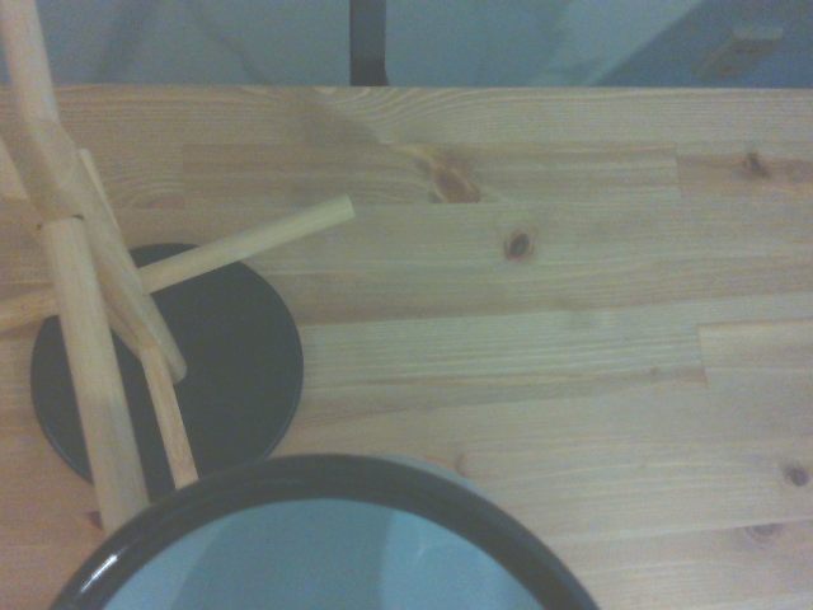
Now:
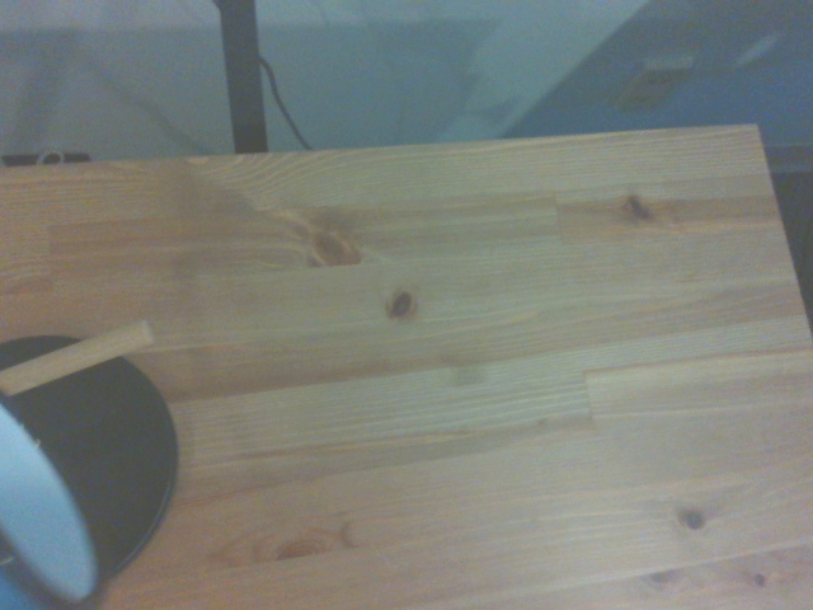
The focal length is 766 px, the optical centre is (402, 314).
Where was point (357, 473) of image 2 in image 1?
[472, 407]
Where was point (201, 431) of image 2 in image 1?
[323, 355]
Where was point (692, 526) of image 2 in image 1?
[797, 483]
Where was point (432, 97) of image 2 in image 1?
[514, 54]
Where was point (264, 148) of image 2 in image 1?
[385, 82]
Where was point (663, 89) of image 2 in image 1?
[746, 61]
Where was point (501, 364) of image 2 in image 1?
[615, 310]
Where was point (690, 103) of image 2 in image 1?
[770, 78]
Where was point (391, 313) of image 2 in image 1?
[509, 253]
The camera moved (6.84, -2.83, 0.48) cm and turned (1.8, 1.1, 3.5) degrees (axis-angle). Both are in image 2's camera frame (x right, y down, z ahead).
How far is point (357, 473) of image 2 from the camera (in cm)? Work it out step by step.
Match in image 1: (472, 407)
Lens distortion: small
With the camera's turn undone = (472, 407) rotated by (-1.8, -1.1, -3.5) degrees = (464, 427)
Parallax in x = 464 − 357 = 107 px
Pixels from centre = 464 − 402 = 62 px
Depth = (focal length × move right − pixels from centre × move ahead) / parallax = (766 × 6.84 − 62 × 0.48) / 107 = (5239.44 − 29.76) / 107 = 5209.68 / 107 = 48.7 cm
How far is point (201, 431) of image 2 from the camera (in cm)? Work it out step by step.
Match in image 1: (323, 355)
Lens distortion: small
With the camera's turn undone = (323, 355) rotated by (-1.8, -1.1, -3.5) degrees = (311, 385)
Parallax in x = 311 − 201 = 110 px
Pixels from centre = 311 − 402 = -91 px
Depth = (focal length × move right − pixels from centre × move ahead) / parallax = (766 × 6.84 − (-91) × 0.48) / 110 = (5239.44 − (-43.68)) / 110 = 5283.12 / 110 = 48.0 cm
